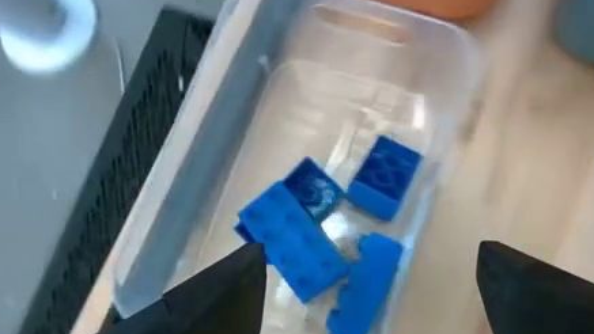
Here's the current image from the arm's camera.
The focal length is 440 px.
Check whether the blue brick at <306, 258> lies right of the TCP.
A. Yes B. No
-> B
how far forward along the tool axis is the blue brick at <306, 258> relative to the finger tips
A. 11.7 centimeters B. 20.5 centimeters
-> A
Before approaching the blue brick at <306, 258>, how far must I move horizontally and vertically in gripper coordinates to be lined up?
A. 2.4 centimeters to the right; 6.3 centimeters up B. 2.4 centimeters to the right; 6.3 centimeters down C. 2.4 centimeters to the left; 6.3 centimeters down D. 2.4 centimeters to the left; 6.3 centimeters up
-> C
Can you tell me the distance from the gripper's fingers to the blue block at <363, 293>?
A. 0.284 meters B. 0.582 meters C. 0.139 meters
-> C
